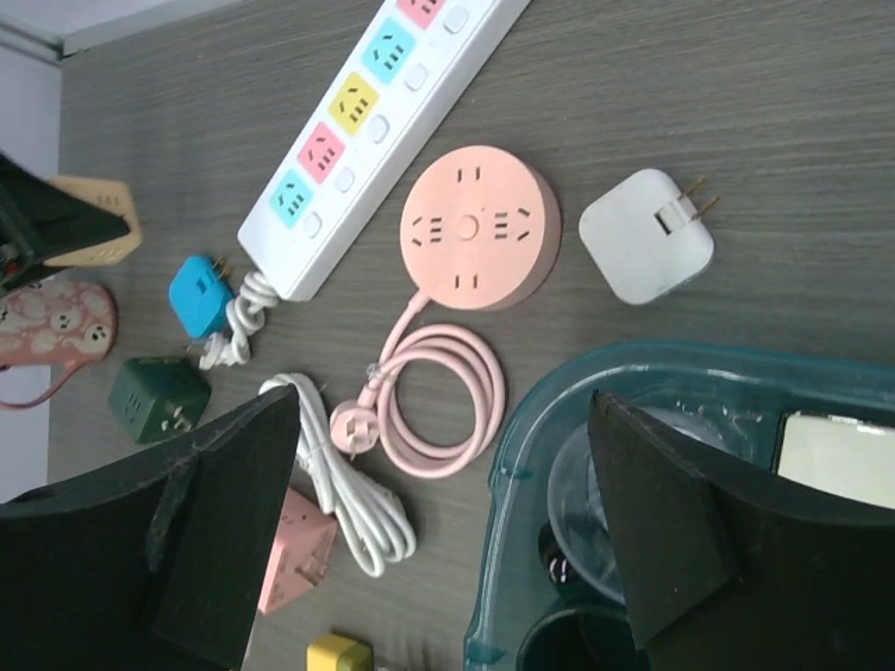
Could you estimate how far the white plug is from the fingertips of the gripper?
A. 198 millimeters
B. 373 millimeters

A

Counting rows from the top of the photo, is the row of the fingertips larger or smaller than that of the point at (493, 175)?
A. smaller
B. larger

B

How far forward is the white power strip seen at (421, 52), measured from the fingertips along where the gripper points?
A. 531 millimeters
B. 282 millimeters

B

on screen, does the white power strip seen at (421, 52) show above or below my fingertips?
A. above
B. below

A

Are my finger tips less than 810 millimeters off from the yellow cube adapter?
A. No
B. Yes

B

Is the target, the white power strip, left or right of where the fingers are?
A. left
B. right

A

